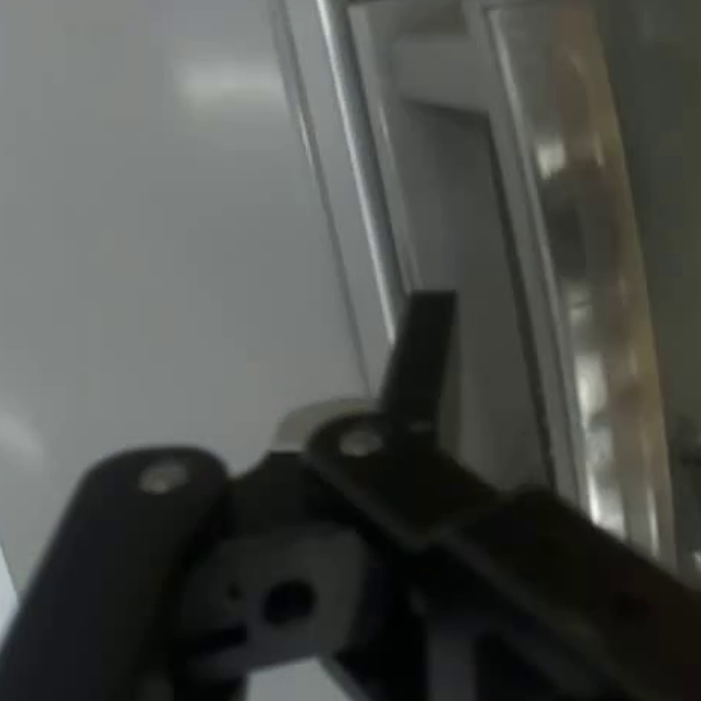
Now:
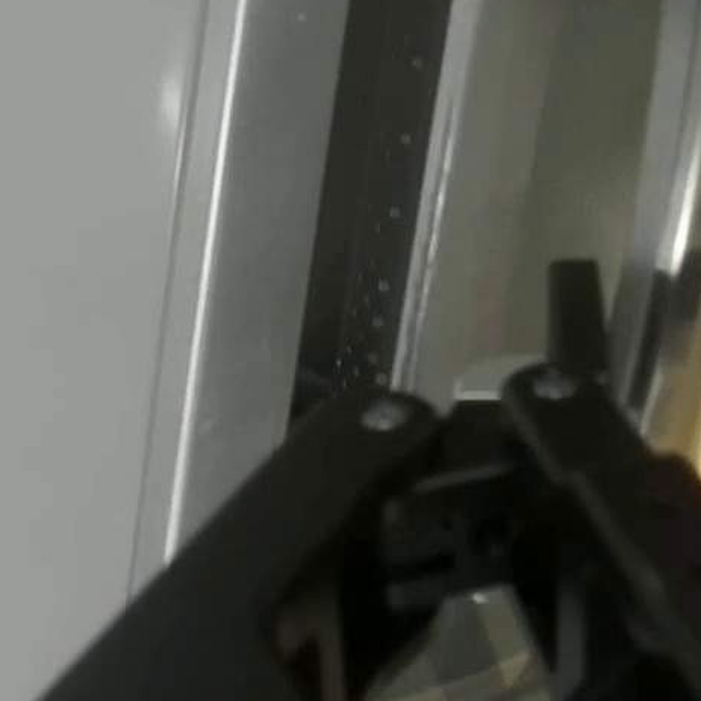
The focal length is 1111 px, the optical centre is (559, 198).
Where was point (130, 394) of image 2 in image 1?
hidden
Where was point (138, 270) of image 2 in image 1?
hidden
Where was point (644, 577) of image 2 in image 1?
on the gripper
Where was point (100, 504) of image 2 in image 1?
hidden
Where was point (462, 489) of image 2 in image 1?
on the gripper
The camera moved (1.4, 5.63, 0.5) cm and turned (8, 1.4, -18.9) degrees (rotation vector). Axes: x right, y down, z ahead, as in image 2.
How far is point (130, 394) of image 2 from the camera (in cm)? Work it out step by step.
In image 1: hidden, so can't triangulate
Depth ≈ 24.3 cm
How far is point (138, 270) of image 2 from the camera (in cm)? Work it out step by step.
In image 1: hidden, so can't triangulate
Depth ≈ 24.0 cm
